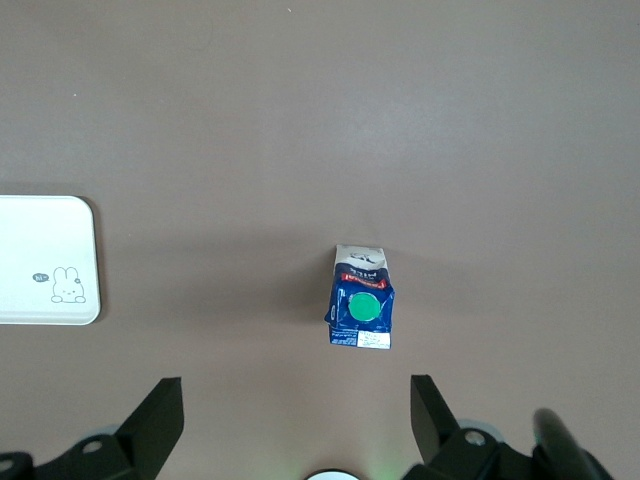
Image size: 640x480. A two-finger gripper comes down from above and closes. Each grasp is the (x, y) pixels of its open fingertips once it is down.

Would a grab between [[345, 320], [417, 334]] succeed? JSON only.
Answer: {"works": false, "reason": "finger_hits_object"}

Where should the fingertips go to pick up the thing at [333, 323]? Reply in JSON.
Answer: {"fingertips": [[322, 301], [397, 311]]}

